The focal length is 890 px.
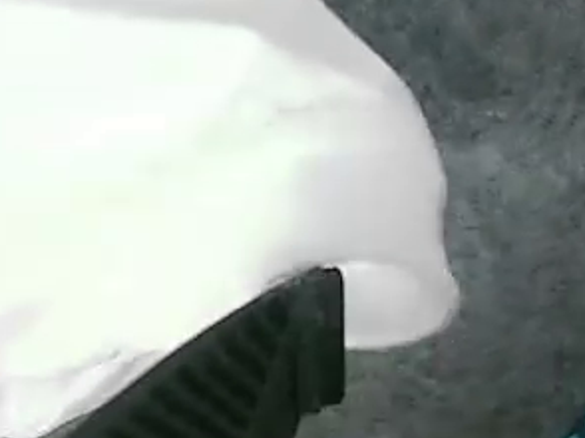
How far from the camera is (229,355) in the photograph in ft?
0.372

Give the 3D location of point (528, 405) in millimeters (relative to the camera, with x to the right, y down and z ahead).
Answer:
(70, 55, 265)

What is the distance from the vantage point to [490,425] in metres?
0.266

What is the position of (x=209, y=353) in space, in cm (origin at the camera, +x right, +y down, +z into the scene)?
(-1.0, 1.6, 11.3)

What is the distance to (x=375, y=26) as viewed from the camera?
23.4 cm

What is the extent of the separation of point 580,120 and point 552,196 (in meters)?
0.023

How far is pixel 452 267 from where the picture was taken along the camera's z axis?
253 mm

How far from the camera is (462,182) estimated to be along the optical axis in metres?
0.246

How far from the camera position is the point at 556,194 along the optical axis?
248 millimetres

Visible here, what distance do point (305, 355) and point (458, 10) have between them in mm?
139

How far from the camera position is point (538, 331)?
0.259m

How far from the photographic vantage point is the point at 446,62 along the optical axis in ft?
0.777

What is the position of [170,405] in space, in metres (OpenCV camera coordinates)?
(-0.013, 0.020, 0.103)

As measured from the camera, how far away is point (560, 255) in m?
0.253
